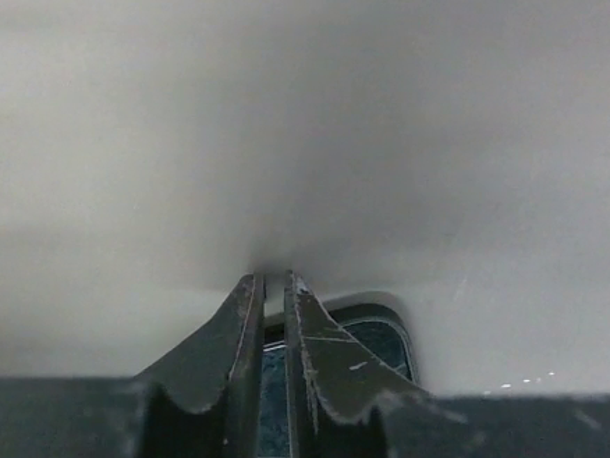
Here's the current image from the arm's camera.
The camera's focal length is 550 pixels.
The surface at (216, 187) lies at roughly 0.14 m from the camera.
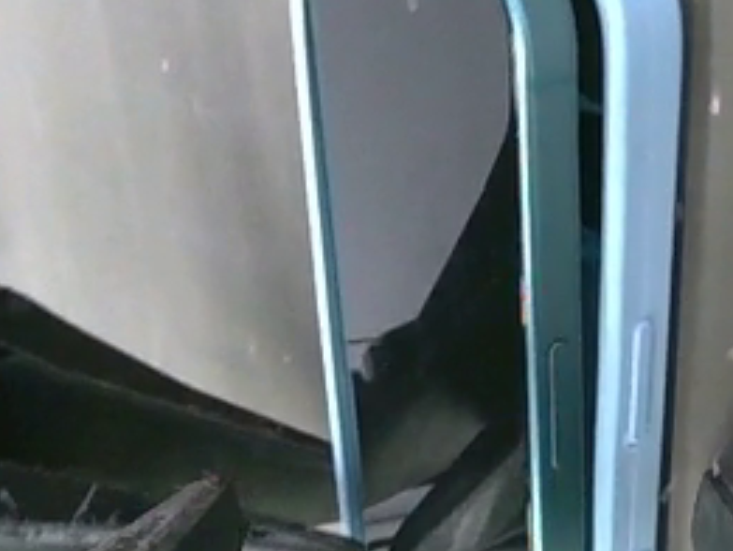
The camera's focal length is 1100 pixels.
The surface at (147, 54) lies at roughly 0.27 m from the camera.
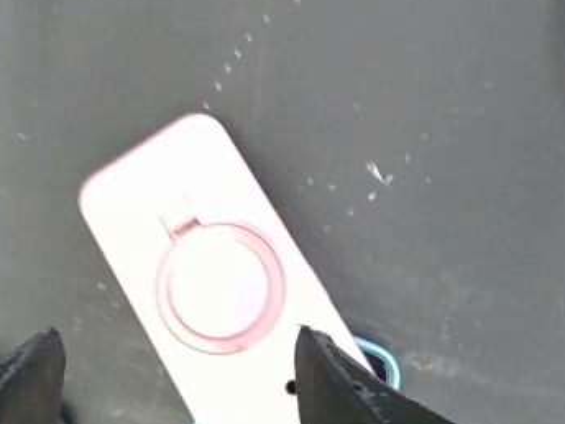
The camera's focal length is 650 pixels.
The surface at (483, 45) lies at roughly 0.30 m from the camera.
